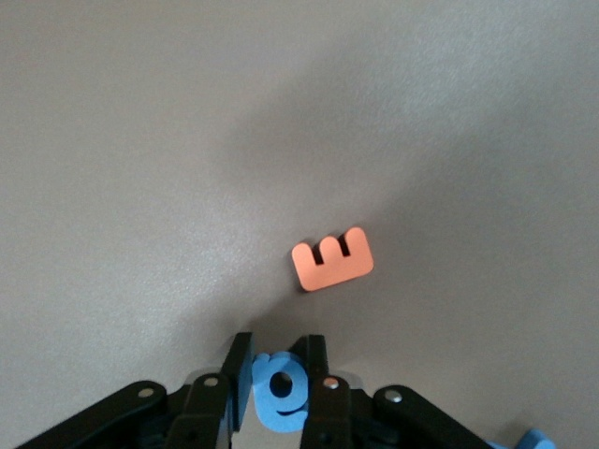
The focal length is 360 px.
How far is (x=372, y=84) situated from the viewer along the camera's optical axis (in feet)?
0.511

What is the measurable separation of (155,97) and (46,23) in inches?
2.18

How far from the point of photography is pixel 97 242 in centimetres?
15.9

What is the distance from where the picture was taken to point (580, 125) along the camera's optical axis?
157 millimetres

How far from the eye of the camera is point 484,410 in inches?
6.48

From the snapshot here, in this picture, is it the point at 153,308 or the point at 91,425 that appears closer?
the point at 91,425

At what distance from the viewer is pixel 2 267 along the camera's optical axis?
159 mm

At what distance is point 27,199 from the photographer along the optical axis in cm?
15.8

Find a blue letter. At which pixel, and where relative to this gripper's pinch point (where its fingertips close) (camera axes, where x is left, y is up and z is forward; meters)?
[279, 387], offset (0.000, -0.008, -0.006)

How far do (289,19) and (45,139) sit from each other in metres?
0.118

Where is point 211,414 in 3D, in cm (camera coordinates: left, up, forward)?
(2.4, -4.9, 9.4)

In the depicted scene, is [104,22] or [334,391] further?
[104,22]

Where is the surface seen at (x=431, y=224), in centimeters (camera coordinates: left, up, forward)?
(-5.7, 0.2, 15.9)

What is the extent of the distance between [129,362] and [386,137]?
15.2 centimetres

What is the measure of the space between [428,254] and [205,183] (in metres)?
0.103

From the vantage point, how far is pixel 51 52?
0.154m

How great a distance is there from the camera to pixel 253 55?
15.5cm
